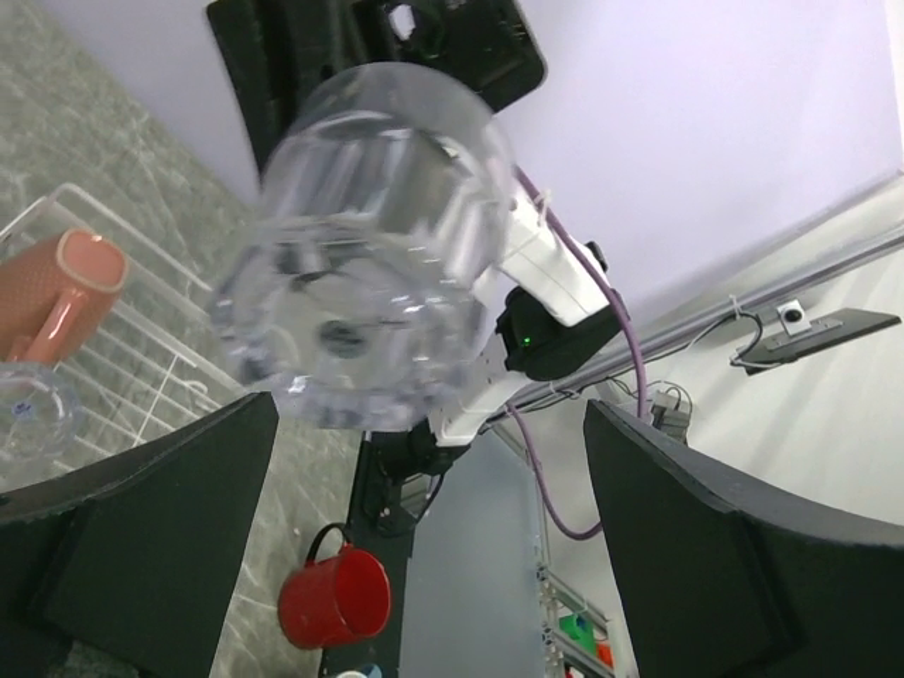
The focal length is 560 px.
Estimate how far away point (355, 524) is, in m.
0.73
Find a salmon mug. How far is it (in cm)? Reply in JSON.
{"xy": [61, 283], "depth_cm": 38.4}
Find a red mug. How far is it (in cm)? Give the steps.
Location: (321, 613)
Edge pixels: (302, 567), (370, 638)
Apparent size = √((370 − 302)² + (638 − 567)²) = 98 px
Physical size ≈ 10.1 cm
Distance from the camera = focal length × physical size / apparent size = 560 × 10.1 / 98 = 57.7 cm
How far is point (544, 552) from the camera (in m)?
1.16
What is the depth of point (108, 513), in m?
0.08
